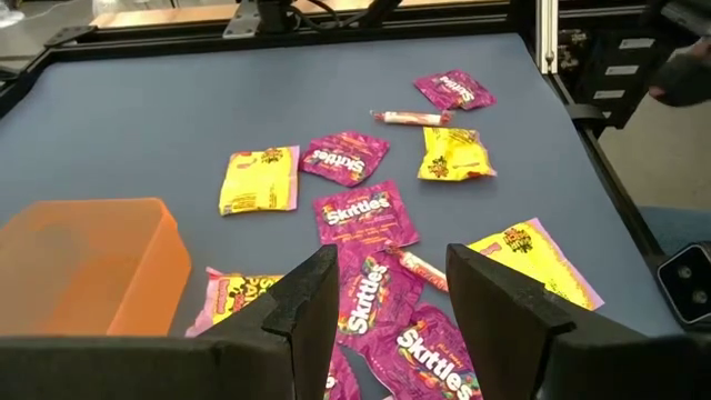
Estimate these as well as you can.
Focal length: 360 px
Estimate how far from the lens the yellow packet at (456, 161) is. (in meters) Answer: 0.347 m
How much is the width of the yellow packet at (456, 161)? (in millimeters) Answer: 60 mm
